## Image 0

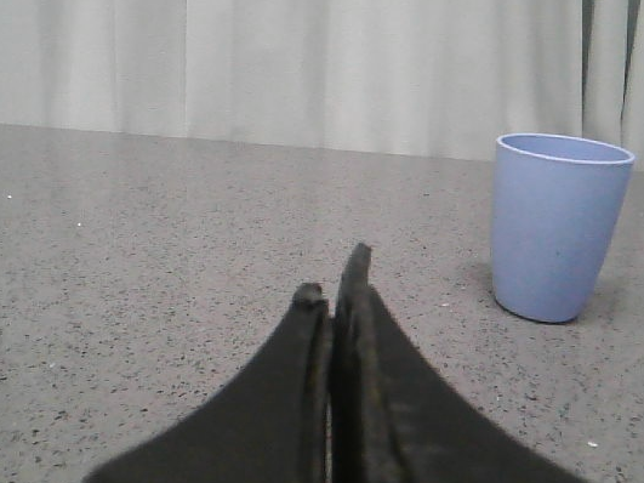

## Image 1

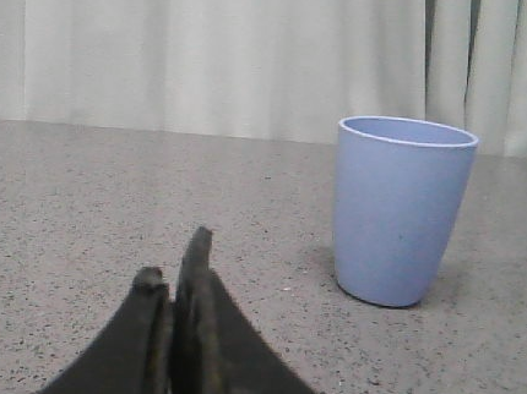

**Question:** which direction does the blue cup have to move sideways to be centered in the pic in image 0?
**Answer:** left

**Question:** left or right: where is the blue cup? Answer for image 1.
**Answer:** right

